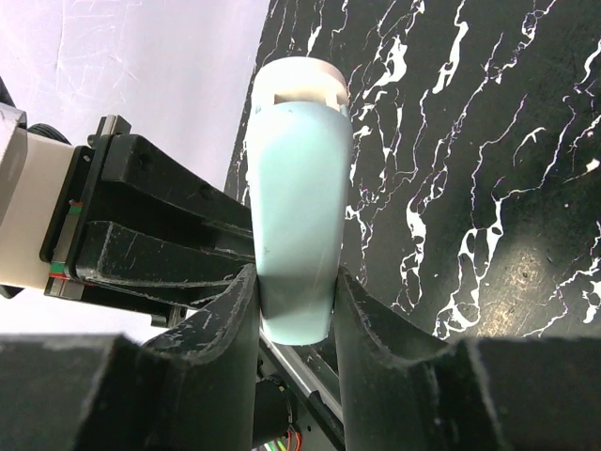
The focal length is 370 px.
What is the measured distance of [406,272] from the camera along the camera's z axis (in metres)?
0.31

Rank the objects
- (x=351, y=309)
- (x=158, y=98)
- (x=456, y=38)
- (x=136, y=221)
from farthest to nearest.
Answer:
(x=158, y=98) → (x=456, y=38) → (x=136, y=221) → (x=351, y=309)

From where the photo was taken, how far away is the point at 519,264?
0.790ft

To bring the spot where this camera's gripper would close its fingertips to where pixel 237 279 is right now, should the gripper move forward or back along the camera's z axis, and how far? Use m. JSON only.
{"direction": "back", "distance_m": 0.022}

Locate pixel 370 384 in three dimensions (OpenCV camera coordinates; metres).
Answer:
(0.014, 0.033, 0.078)

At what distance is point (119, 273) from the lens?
0.14 metres

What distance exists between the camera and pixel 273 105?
9.9 cm

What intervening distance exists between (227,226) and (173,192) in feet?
0.10

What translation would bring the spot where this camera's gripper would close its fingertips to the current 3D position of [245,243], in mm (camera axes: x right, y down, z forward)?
(-30, -12, 48)

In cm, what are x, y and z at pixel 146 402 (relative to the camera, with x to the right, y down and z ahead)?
(-2.0, 2.2, 4.7)

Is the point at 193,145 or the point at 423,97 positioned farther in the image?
the point at 193,145

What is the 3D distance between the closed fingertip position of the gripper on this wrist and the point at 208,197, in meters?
0.06

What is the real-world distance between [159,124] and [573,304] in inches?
19.56

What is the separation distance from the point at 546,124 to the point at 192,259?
0.23 metres

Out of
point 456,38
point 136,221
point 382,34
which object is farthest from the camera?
point 382,34

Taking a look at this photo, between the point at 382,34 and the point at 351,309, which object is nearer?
the point at 351,309

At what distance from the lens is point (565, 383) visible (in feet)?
0.10

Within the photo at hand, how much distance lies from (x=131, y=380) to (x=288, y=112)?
0.248 feet

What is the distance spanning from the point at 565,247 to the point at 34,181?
0.28 meters

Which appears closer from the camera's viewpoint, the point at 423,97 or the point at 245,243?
the point at 245,243

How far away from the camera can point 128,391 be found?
4.2 centimetres

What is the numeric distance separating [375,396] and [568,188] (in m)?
0.21

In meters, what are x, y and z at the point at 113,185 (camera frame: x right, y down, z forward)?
(-0.077, -0.018, 0.147)

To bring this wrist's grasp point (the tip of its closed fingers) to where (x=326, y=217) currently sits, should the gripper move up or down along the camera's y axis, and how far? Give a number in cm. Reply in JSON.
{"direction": "up", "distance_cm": 2.3}

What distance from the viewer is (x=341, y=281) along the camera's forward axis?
127mm

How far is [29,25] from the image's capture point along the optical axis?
384 mm

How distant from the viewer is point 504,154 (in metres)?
0.25
